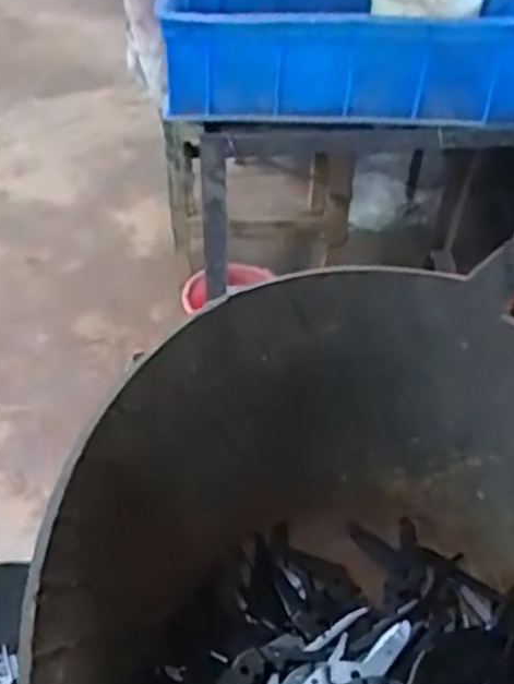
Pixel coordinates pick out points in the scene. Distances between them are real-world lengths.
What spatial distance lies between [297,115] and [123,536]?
830 mm

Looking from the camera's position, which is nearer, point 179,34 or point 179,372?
point 179,372

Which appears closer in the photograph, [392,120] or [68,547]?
[68,547]

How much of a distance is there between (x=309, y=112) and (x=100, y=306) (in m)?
0.920

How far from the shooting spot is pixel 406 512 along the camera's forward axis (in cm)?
60.8

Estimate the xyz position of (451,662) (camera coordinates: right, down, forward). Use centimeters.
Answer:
(12.4, 20.5, 47.5)

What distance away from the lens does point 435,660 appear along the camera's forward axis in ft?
1.561

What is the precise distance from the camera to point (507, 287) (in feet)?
1.649

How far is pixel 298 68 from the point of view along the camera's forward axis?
1083mm

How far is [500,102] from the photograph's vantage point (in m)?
1.096

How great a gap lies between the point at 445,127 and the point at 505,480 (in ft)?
2.258

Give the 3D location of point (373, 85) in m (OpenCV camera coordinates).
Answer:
(0.158, -0.347, 1.097)

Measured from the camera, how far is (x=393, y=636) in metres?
0.481

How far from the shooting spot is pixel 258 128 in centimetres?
114.2

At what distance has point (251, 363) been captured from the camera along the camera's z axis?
0.544 metres

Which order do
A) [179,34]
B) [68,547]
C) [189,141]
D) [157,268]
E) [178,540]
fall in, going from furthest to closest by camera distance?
[157,268] > [189,141] > [179,34] > [178,540] > [68,547]

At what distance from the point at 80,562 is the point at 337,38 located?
2.810 ft

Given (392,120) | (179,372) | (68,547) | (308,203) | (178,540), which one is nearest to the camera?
(68,547)

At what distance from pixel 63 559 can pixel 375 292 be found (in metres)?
0.276

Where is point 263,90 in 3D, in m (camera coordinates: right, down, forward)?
(0.007, -0.349, 1.109)

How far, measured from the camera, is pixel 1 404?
1.656 metres

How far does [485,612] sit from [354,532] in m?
0.120

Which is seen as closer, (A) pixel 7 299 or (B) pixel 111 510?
(B) pixel 111 510
